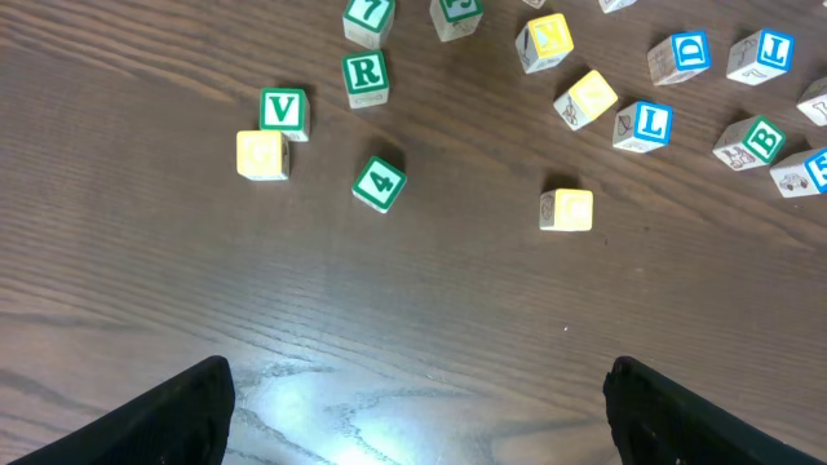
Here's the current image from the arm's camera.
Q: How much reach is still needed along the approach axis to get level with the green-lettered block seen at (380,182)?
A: Around 21 centimeters
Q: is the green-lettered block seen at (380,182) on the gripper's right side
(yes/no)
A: No
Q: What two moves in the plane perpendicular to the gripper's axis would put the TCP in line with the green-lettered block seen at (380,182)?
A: 3 centimeters to the left / 3 centimeters down
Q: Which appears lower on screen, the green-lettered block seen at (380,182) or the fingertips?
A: The fingertips
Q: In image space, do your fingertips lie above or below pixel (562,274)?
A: Below
